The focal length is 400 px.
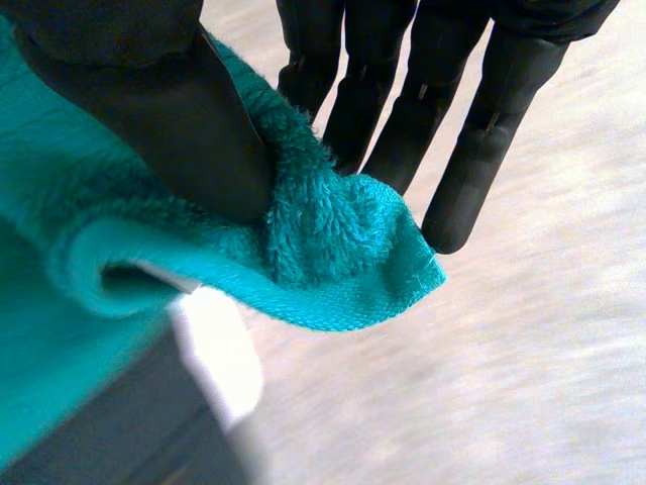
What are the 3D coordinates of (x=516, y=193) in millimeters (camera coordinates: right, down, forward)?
(277, -64, 557)

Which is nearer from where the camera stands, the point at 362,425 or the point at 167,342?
the point at 167,342

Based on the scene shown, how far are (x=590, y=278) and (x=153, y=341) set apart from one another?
22.80 inches

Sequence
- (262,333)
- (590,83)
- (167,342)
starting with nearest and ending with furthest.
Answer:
(167,342), (590,83), (262,333)

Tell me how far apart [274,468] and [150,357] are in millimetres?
514

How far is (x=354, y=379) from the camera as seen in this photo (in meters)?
0.64

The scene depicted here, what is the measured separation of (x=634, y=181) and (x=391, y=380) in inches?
17.61

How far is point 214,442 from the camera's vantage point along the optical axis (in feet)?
1.06

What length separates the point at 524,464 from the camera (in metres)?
0.63

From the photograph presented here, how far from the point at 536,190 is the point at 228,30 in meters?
0.49

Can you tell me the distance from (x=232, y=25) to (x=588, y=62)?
48.5 centimetres

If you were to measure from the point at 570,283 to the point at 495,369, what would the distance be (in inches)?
6.66

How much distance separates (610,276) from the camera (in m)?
0.56

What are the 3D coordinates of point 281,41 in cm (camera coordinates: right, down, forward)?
(-5.4, -28.0, 56.2)

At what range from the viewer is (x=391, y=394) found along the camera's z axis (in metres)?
0.64

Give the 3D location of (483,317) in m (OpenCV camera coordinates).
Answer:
(0.247, 0.118, 0.595)

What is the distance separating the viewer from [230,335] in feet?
2.14

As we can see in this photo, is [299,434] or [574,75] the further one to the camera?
[299,434]

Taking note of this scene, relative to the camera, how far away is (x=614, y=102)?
52.0 cm

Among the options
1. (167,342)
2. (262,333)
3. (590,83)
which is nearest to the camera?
(167,342)

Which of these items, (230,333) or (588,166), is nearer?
(588,166)

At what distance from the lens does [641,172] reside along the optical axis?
0.53 meters

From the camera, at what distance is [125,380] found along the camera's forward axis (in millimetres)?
271
